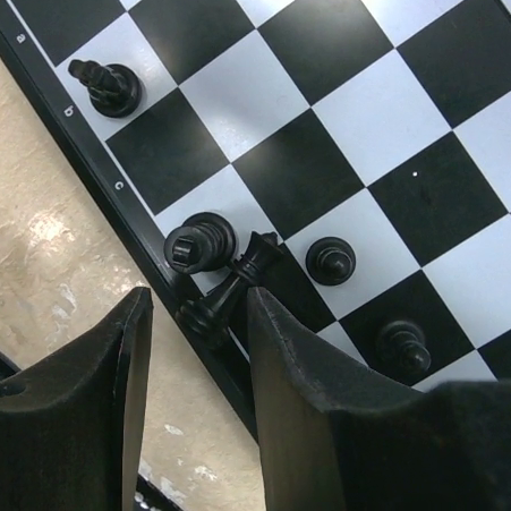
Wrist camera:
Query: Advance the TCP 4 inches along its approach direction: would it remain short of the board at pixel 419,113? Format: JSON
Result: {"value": false}
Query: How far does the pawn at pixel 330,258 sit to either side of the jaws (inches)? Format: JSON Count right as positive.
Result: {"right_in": 1.6}
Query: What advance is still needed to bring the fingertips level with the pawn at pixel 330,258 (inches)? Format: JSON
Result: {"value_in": 0.5}
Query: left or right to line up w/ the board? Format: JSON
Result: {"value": "right"}
